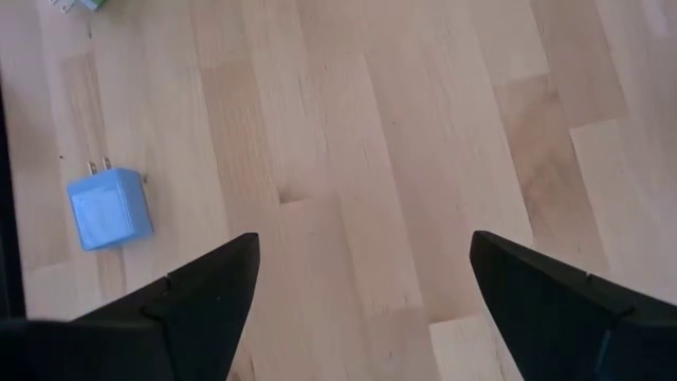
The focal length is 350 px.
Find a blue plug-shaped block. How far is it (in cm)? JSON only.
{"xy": [107, 197], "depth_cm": 26.4}
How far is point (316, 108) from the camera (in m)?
0.286
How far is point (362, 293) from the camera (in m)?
0.270
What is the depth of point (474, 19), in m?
0.282
